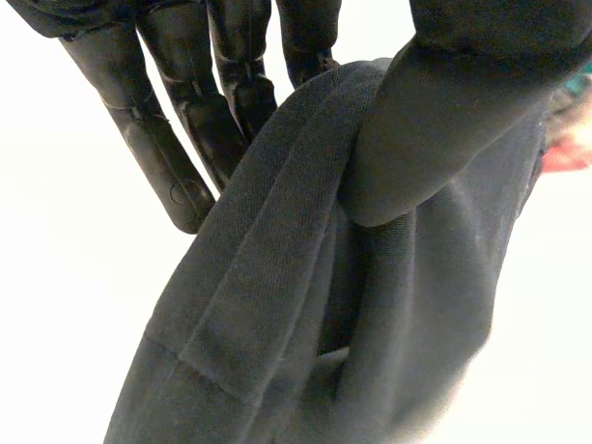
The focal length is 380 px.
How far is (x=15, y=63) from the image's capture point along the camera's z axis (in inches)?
21.76

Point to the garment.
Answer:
(303,311)

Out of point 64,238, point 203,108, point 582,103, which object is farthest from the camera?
point 64,238

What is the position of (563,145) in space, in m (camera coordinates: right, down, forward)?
(0.359, -0.103, 0.507)

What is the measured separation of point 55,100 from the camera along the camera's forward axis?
22.59 inches

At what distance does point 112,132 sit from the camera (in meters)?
0.610

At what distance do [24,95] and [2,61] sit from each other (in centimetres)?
5.2

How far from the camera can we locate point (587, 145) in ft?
1.609

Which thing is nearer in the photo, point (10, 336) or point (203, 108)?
point (203, 108)

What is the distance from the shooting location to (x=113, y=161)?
60.9 centimetres

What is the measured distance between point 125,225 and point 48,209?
0.108m

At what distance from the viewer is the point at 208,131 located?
128 millimetres

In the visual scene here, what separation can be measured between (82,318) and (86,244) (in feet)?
0.372

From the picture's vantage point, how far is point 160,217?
64.0cm

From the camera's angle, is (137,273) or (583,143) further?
(137,273)

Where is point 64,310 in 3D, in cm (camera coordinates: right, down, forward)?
(-35.2, 13.4, 56.7)

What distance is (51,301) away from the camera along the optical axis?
56.1 cm

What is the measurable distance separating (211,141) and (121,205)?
547 millimetres
